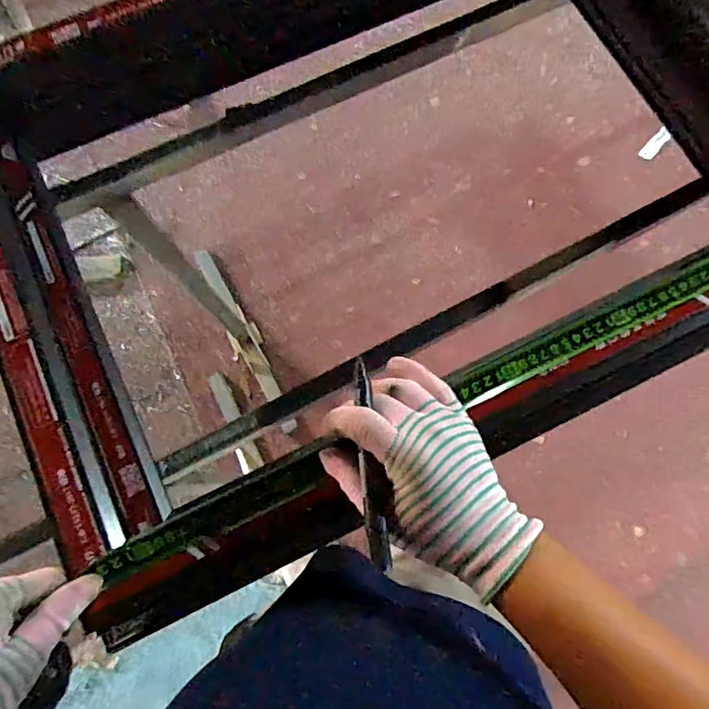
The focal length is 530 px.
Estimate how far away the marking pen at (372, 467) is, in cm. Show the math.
Edges: (362, 359), (382, 571)
Physical span across the view ≈ 14.3 cm
Apparent span = √((382 - 362)² + (571 - 359)²) = 213 px
Depth = focal length · physical span / apparent span = 530 · 14.3 / 213 = 35.6 cm
